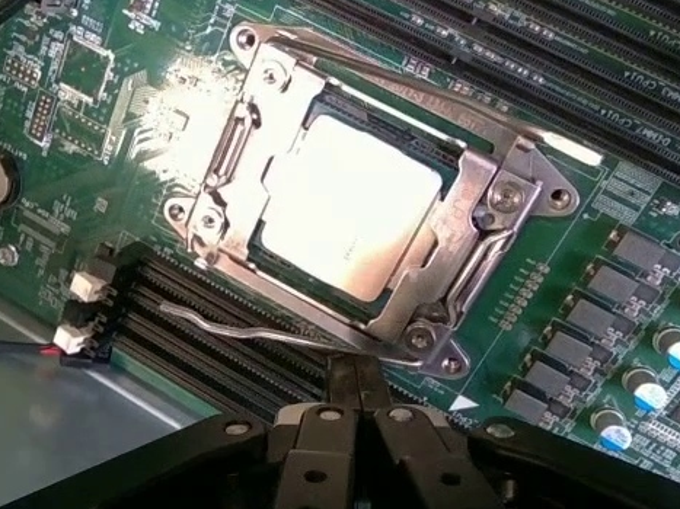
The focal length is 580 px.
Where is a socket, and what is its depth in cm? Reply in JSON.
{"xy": [489, 197], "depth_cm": 14.7}
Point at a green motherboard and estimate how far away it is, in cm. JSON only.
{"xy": [47, 239], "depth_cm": 19.5}
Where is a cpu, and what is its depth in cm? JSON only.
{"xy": [347, 205], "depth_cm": 15.5}
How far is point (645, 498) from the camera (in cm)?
8.3
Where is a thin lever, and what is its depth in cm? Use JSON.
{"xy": [249, 333], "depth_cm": 17.8}
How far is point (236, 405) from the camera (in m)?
0.188
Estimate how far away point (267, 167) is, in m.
0.160
